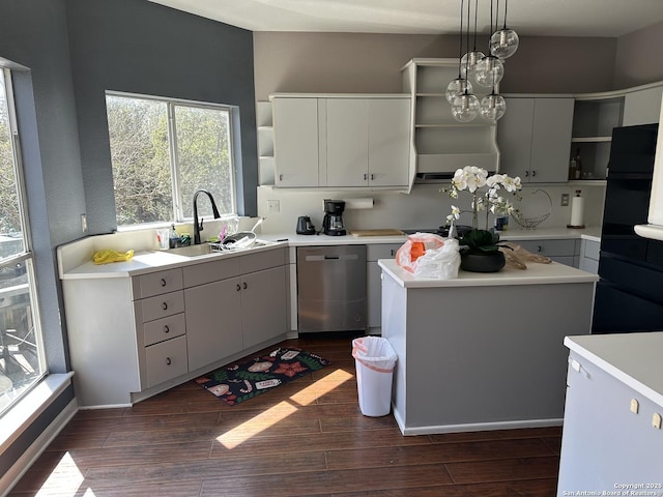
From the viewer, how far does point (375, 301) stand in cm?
388

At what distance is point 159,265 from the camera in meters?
2.82

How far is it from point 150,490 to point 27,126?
201 cm

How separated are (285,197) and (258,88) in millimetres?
996

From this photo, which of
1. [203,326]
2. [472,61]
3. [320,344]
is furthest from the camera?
[320,344]

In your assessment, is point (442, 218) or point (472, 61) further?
point (442, 218)

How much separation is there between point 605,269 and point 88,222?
3856 millimetres

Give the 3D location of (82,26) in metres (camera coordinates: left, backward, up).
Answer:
(1.62, -2.89, 1.44)

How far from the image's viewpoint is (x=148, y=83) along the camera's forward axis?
10.8 ft

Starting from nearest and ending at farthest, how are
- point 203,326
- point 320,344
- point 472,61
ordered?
point 472,61 < point 203,326 < point 320,344

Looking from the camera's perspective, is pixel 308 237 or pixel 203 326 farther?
pixel 308 237

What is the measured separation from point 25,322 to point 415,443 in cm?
225

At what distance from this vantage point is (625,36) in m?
4.16

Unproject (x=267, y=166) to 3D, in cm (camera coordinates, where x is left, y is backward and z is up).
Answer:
(58, -407, 75)

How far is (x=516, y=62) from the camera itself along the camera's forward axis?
4.22m

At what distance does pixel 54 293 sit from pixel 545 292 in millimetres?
2752

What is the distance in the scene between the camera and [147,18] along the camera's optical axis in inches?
127

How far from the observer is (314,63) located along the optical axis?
4.04 m

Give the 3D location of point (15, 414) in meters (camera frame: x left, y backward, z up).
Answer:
(1.61, -2.26, -0.84)

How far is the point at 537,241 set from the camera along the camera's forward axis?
3.89 meters

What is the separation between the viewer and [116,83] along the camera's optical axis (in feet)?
10.2

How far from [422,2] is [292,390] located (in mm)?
2910

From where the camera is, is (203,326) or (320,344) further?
(320,344)
